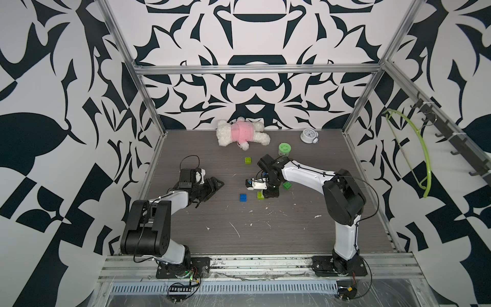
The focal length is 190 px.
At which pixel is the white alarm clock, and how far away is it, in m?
(308, 135), 1.159 m
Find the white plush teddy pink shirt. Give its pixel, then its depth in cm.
(242, 132), 109.6 cm
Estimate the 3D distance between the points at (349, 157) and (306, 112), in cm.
36.1
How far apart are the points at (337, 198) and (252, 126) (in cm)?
69.8
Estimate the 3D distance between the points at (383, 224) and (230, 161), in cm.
79.8
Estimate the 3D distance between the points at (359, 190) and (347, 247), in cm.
20.5
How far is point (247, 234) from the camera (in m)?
0.838
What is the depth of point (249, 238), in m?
0.830
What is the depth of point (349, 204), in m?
0.521
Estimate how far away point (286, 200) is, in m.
0.939
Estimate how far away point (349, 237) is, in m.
0.577
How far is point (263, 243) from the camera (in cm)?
81.6
